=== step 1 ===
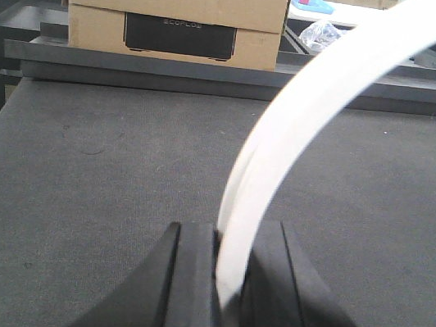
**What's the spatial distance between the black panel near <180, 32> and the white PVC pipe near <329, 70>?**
833 millimetres.

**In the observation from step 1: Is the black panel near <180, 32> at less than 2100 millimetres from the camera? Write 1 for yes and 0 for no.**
1

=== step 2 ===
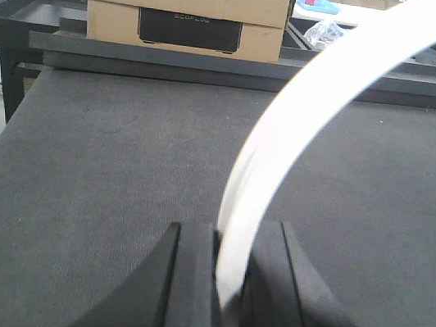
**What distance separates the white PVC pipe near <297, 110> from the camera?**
89 millimetres.

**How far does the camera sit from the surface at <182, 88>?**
951 millimetres.

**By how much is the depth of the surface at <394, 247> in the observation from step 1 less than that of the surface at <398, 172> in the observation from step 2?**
186 millimetres.

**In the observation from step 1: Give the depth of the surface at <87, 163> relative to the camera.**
650 millimetres.

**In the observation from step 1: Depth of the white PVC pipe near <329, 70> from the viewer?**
84 millimetres.

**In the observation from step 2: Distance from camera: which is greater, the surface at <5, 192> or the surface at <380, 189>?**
The surface at <380, 189>.

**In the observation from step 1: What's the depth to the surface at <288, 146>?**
86 millimetres.

